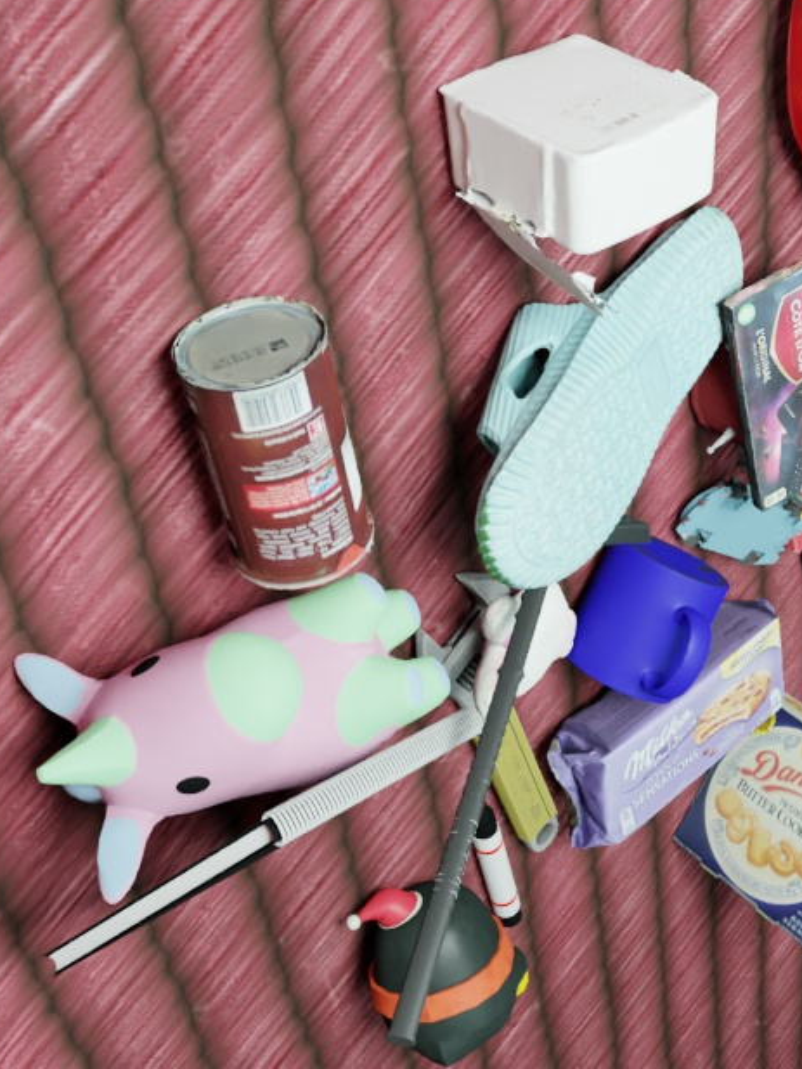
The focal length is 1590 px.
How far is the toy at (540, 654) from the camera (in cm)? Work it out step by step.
Opposite edges: (558, 584), (485, 714)
Physical span ≈ 8.8 cm
Span in the image = √((558 - 485)² + (714 - 584)²) = 149 px
Depth = focal length · physical span / span in the image = 1590 · 8.8 / 149 = 93.9 cm
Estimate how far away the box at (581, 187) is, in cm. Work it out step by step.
Opposite edges: (486, 66), (659, 225)
Physical span ≈ 11.5 cm
Span in the image = √((659 - 486)² + (225 - 66)²) = 235 px
Depth = focal length · physical span / span in the image = 1590 · 11.5 / 235 = 77.8 cm
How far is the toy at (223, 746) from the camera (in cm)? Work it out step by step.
Opposite edges: (51, 785), (404, 590)
Physical span ≈ 19.9 cm
Span in the image = √((404 - 51)² + (785 - 590)²) = 403 px
Depth = focal length · physical span / span in the image = 1590 · 19.9 / 403 = 78.5 cm
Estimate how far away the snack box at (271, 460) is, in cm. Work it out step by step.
Opposite edges: (234, 299), (323, 584)
Physical span ≈ 13.8 cm
Span in the image = √((323 - 234)² + (584 - 299)²) = 299 px
Depth = focal length · physical span / span in the image = 1590 · 13.8 / 299 = 73.4 cm
